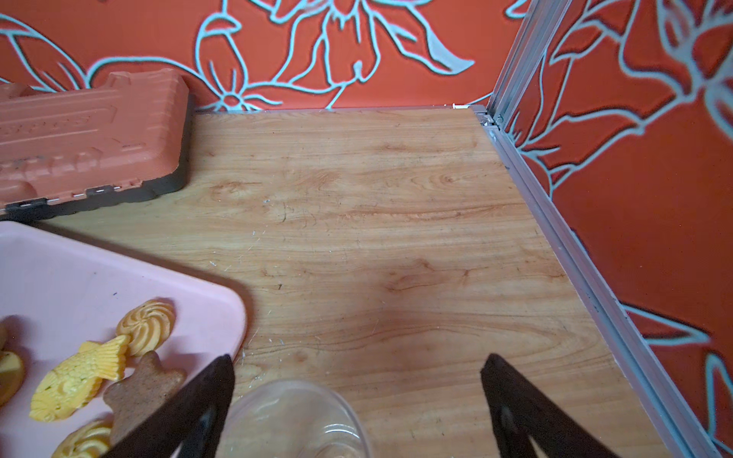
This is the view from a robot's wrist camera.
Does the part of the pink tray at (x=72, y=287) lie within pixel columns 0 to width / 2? yes
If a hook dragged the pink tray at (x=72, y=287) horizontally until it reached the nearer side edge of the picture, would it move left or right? left
